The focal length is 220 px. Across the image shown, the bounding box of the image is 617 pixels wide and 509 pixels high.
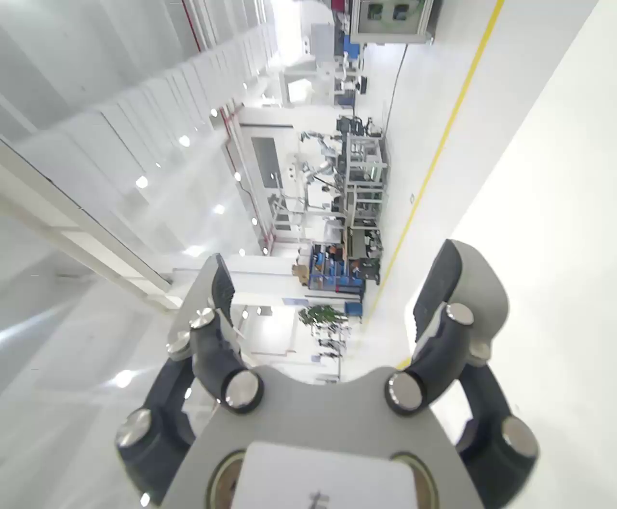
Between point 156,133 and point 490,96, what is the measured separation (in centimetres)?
412.5

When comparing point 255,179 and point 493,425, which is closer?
point 493,425

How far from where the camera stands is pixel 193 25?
414.9 centimetres

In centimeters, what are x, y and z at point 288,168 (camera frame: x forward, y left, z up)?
(645.5, 115.9, 209.5)

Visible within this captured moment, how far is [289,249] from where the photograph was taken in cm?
685.2

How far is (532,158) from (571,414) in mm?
376

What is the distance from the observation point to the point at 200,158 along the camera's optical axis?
4336mm

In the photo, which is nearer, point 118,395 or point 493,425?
point 493,425

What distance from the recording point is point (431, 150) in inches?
87.64

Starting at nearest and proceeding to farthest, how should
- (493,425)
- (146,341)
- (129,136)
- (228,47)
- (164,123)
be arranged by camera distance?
(493,425) < (129,136) < (164,123) < (146,341) < (228,47)

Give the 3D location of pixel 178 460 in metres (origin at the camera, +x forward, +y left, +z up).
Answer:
(0.058, 0.040, -0.060)

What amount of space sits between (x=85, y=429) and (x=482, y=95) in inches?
248.65

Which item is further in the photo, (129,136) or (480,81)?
(129,136)

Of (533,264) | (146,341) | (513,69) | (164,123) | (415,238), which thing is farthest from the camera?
(146,341)

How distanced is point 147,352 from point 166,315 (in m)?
0.687

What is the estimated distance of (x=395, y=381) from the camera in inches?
2.22

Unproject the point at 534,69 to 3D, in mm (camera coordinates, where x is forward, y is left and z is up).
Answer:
(1106, -1071, 873)

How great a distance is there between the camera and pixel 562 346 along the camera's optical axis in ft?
0.988

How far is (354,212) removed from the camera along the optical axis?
418.0 centimetres

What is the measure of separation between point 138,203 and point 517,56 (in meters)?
4.487

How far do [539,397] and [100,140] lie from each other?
4015mm

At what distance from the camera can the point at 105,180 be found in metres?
2.644

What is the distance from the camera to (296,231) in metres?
6.747
